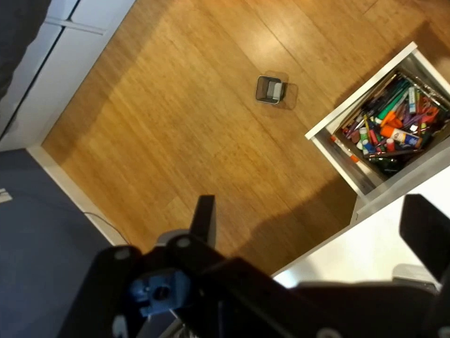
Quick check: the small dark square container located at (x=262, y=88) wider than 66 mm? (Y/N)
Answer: Y
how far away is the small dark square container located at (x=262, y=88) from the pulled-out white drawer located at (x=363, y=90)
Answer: around 580 mm
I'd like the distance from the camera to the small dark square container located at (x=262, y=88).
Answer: around 1365 mm
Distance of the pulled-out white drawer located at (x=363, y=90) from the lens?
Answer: around 842 mm
